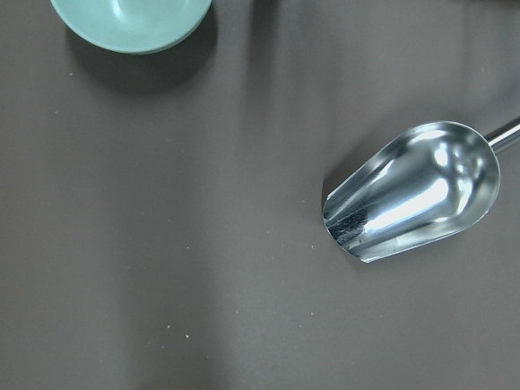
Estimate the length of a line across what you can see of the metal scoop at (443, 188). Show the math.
Real span ≈ 9.6 cm
Edges: (421, 126), (459, 231)
Span in pixels = √((459 - 421)² + (231 - 126)²) = 112 px
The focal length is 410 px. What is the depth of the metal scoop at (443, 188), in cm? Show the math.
Depth = focal length × real span / span in pixels = 410 × 9.6 / 112 = 35.1 cm
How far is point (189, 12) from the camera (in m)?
0.357
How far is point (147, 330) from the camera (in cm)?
38.5
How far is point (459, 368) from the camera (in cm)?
39.3
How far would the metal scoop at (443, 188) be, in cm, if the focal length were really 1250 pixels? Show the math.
Depth = focal length × real span / span in pixels = 1250 × 9.6 / 112 = 107.1 cm
